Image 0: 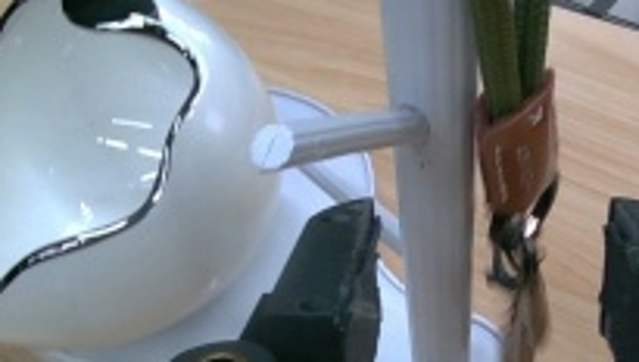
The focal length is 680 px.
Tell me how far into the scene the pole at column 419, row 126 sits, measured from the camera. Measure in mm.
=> roughly 136 millimeters
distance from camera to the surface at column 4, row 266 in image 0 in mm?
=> roughly 278 millimeters
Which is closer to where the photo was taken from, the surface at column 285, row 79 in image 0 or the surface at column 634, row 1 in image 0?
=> the surface at column 285, row 79 in image 0
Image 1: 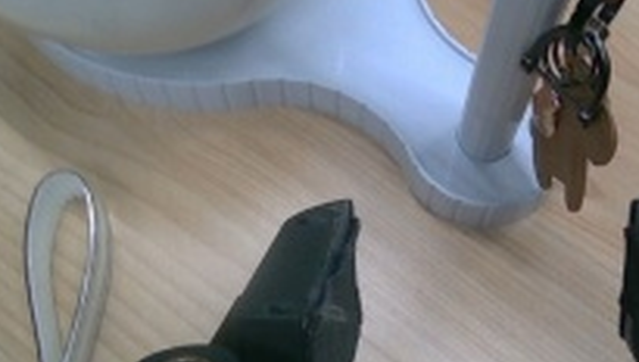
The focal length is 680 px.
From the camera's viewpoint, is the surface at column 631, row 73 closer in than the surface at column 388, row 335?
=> nope
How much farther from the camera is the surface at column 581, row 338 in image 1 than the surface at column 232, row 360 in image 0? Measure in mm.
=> 139 millimeters
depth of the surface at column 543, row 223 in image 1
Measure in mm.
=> roughly 231 millimeters
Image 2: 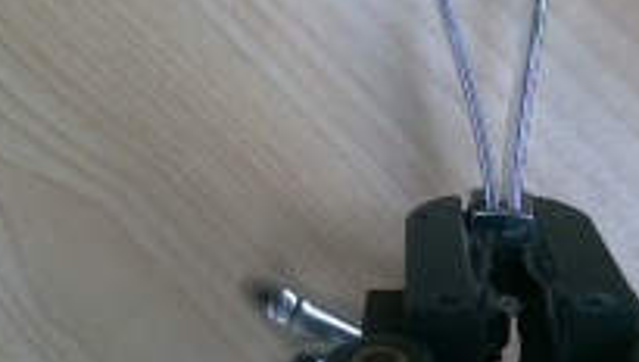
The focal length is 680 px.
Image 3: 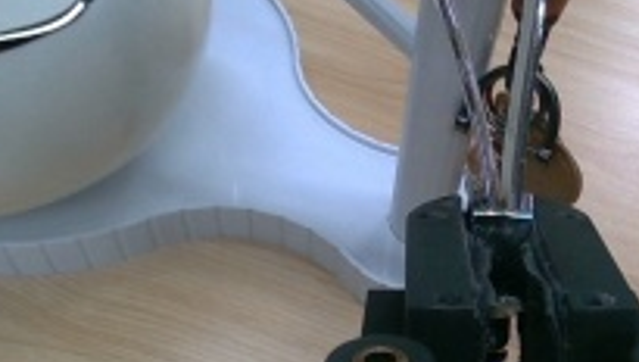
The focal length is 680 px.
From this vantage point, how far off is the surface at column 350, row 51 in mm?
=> roughly 291 millimeters
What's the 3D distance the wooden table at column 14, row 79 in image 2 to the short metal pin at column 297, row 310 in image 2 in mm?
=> roughly 71 millimeters
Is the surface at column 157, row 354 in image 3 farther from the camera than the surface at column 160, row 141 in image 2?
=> yep
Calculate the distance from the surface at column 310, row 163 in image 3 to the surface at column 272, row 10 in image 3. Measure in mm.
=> roughly 85 millimeters
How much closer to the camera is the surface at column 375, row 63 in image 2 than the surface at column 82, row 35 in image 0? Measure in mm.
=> 151 millimeters
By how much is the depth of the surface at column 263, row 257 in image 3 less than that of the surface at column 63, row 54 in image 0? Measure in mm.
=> 65 millimeters
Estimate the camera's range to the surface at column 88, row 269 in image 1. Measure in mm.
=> roughly 232 millimeters
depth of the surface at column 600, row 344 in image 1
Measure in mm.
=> roughly 209 millimeters
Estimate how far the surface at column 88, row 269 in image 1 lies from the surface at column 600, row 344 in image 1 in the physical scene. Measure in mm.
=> roughly 168 millimeters
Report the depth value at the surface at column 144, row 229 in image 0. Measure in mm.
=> roughly 206 millimeters
